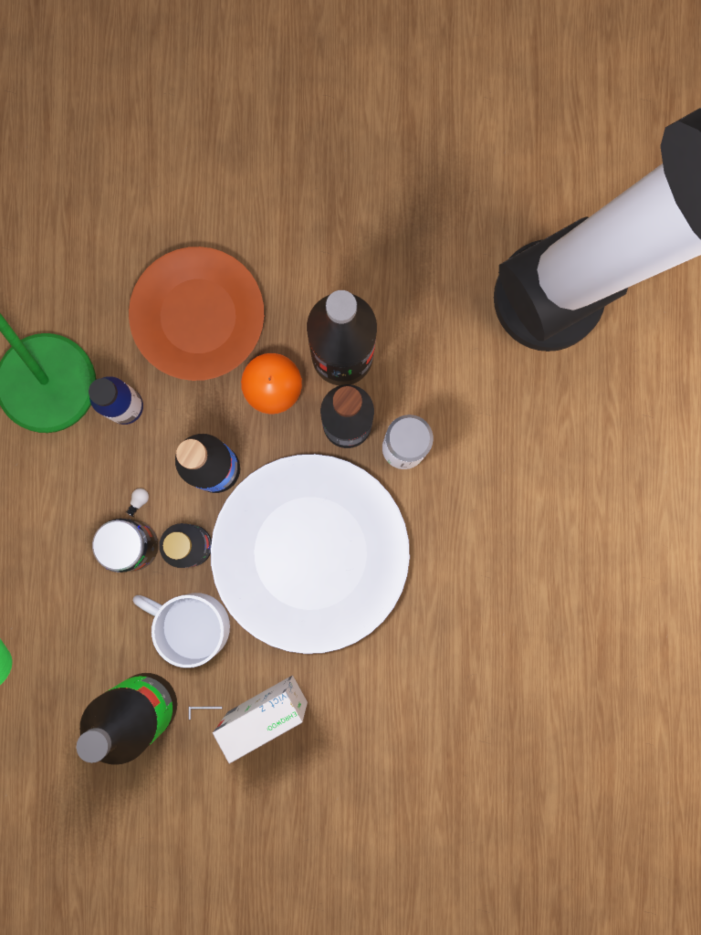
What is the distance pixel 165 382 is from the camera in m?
1.445

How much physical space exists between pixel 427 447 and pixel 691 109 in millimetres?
571

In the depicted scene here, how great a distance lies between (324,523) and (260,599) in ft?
0.393

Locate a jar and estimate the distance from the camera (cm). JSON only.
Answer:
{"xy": [125, 545], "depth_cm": 132.6}

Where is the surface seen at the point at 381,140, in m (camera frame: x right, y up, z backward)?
(0.038, 0.409, -1.466)

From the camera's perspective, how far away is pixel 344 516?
143.0 cm

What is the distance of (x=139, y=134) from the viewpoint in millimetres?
1466

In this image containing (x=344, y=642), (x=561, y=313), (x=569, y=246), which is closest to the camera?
(x=569, y=246)

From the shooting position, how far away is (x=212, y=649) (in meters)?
1.419

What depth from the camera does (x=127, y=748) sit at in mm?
1199

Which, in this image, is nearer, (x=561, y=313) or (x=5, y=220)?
(x=561, y=313)

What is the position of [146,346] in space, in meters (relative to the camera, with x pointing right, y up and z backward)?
(-0.249, 0.147, -1.430)

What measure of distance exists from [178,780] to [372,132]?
83.1 centimetres

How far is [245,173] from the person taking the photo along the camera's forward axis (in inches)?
57.59

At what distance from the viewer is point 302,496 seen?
4.696 feet

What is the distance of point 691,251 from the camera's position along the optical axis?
912mm

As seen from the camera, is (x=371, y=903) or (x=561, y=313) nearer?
(x=561, y=313)

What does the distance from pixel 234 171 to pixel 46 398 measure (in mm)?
366
